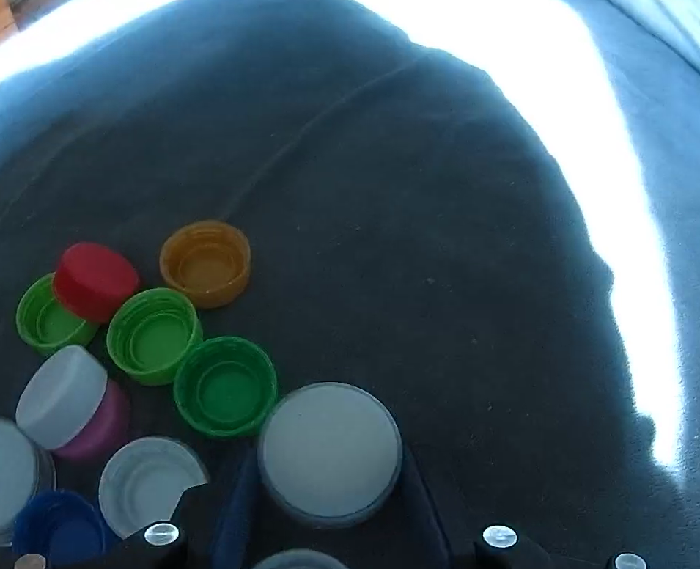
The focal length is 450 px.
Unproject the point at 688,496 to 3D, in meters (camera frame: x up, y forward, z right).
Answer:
(-0.066, 0.107, 0.117)

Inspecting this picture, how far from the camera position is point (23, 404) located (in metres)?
0.103

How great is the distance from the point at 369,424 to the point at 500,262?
8.3 cm

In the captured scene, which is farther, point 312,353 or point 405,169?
point 405,169

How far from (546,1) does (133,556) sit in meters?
0.522

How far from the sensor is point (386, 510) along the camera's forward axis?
10.5cm

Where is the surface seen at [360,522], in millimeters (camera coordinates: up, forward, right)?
(-59, 101, 3)

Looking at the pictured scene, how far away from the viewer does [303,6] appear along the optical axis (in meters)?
0.298

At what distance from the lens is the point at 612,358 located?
138 millimetres

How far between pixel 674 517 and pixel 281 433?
13.0 cm

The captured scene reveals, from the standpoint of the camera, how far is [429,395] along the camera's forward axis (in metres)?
0.129

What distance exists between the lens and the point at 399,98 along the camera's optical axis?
22.0cm

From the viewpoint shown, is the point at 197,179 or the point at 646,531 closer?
the point at 646,531

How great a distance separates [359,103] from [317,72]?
40 millimetres

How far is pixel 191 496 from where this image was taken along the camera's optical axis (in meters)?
0.084

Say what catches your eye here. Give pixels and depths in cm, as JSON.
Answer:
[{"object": "big white cap", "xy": [330, 454], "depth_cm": 10.6}]

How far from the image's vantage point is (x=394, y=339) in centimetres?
13.9

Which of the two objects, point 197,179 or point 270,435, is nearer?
point 270,435
